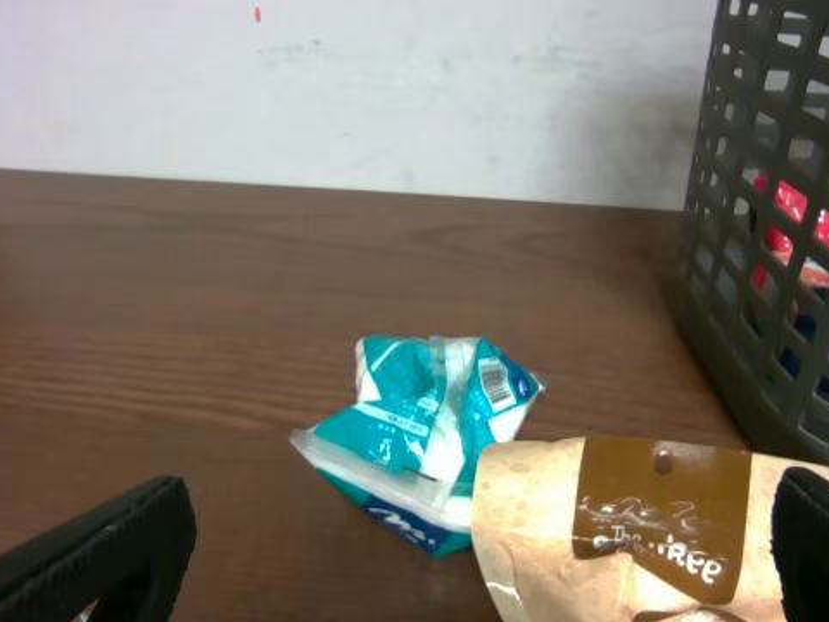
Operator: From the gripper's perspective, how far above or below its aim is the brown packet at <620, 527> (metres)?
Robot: The brown packet at <620, 527> is 0.107 meters down.
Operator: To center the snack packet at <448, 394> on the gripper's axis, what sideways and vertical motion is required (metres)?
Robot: It's 0.004 meters to the left and 0.081 meters down.
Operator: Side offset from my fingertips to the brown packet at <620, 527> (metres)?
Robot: Best guess: 0.067 meters to the right.
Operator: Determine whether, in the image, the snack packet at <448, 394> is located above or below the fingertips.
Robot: The snack packet at <448, 394> appears above the fingertips in the image.
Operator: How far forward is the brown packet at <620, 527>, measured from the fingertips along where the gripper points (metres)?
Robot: 0.095 meters from the fingertips.
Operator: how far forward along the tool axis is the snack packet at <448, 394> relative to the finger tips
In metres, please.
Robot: Close to 0.152 meters.
